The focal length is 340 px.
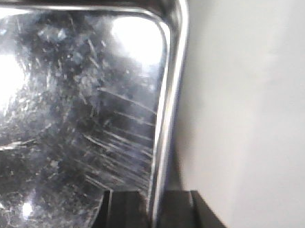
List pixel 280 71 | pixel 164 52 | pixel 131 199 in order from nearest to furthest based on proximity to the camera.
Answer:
pixel 131 199, pixel 164 52, pixel 280 71

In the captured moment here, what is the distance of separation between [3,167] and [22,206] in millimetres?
21

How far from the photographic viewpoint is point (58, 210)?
16.5 centimetres

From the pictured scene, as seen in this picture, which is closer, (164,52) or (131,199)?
(131,199)

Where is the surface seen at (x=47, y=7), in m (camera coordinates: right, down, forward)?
(-0.049, -0.049, 0.158)

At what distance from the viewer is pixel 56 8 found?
0.519 ft

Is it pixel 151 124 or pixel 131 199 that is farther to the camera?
pixel 151 124

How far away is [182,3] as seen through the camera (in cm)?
13.0

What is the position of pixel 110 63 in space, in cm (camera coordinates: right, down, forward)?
(-2.0, -2.4, 16.1)

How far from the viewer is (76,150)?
163 millimetres

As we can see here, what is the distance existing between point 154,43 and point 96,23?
0.095 feet

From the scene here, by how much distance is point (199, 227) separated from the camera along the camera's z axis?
8.9cm

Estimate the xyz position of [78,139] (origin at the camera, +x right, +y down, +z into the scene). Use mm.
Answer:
(-36, 12, 163)

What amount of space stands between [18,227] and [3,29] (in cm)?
9.5

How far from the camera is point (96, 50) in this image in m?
0.161

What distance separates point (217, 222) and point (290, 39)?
1.835 feet

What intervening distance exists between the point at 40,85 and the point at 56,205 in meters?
0.059

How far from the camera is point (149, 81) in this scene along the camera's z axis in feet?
0.516

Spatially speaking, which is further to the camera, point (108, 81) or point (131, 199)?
point (108, 81)

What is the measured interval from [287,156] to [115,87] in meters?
0.652

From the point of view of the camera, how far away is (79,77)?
16.1 cm

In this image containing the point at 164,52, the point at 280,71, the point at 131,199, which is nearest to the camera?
the point at 131,199

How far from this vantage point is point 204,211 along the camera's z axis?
0.313 ft
